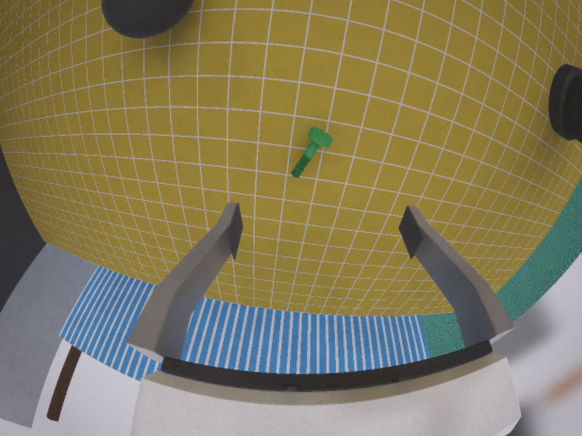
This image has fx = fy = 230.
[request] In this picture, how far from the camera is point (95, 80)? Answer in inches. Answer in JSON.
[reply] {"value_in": 5.6}
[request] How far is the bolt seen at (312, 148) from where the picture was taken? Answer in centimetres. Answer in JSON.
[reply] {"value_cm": 17.1}
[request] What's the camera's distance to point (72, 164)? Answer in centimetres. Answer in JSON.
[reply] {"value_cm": 20.4}
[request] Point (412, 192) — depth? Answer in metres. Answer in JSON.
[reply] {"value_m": 0.204}
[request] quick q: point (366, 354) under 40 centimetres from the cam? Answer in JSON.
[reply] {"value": false}
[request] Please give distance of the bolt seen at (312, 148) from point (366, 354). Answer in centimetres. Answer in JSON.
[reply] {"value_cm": 57.2}
